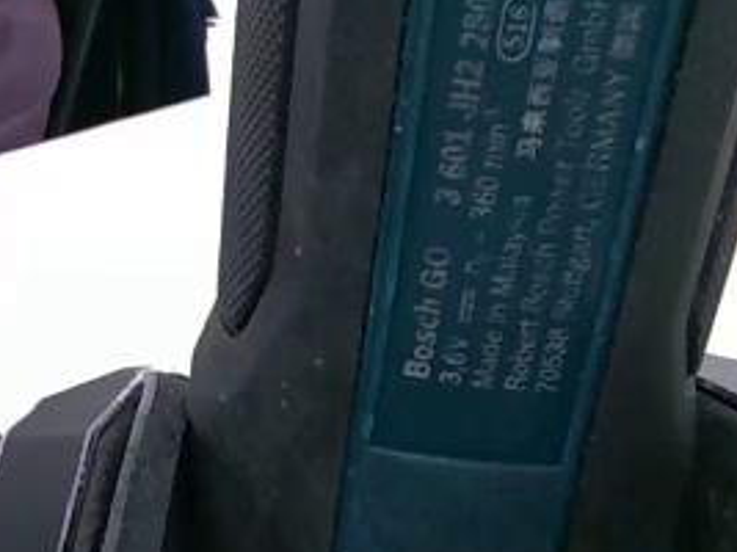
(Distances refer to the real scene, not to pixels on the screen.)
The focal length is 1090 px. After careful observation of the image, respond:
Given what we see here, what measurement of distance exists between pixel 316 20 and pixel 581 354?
0.026m

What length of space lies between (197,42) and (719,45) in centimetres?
96.7

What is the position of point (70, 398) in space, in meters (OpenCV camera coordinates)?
(-0.022, 0.009, 0.079)

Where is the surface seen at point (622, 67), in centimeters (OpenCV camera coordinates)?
(1.4, -1.2, 6.3)

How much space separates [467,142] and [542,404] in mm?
17

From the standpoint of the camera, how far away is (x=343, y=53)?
0.064 meters

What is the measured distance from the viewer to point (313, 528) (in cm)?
7.2

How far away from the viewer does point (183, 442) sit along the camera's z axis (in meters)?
0.077

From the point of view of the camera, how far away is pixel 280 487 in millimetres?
73

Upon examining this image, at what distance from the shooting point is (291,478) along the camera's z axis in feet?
0.236

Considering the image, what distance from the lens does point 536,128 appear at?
0.064 meters

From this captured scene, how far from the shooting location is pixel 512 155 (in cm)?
6.4

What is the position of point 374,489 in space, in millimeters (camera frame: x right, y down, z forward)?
(0, 14, 71)

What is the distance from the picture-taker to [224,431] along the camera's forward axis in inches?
2.92

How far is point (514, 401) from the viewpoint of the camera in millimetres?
69

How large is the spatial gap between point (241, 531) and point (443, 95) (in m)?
0.034
